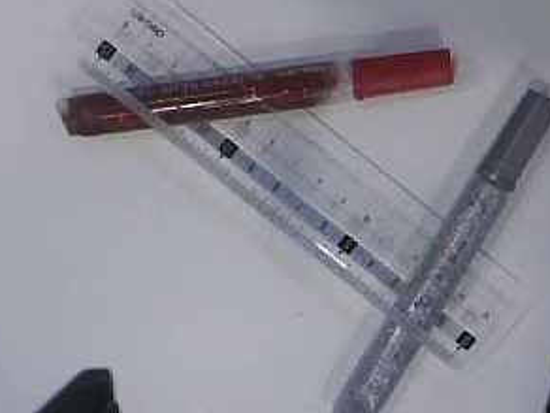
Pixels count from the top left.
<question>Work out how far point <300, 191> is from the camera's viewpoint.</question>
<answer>30.3 cm</answer>
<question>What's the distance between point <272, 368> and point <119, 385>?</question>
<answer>5.4 cm</answer>
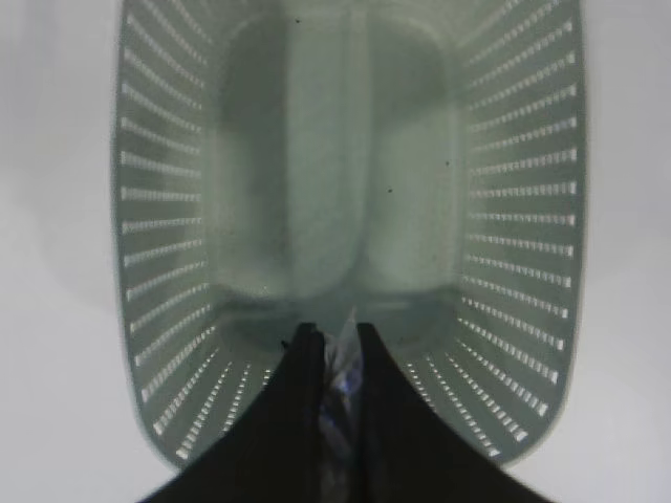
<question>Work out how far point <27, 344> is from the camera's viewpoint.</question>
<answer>25.4 cm</answer>
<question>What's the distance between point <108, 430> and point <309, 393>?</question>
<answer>21.5 cm</answer>
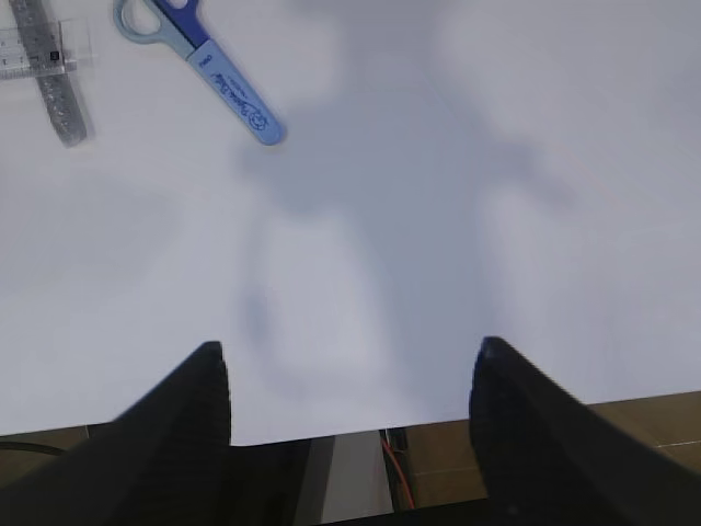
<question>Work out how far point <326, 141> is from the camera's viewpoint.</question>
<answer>31.3 cm</answer>
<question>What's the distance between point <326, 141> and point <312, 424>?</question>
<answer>16.8 cm</answer>
